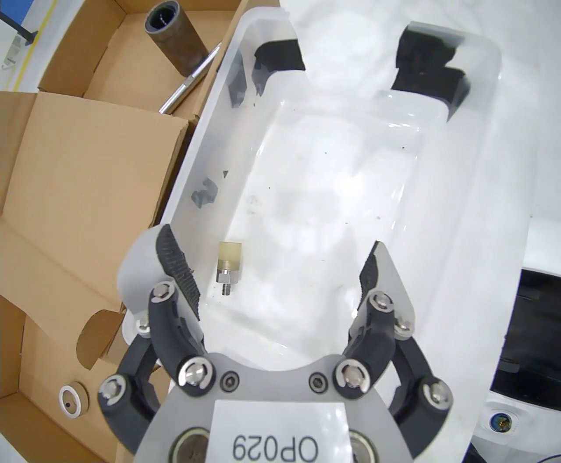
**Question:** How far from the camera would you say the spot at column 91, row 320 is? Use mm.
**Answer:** 176 mm.

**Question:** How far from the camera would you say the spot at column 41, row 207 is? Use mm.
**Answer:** 263 mm.

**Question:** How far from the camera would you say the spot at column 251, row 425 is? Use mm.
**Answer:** 47 mm.

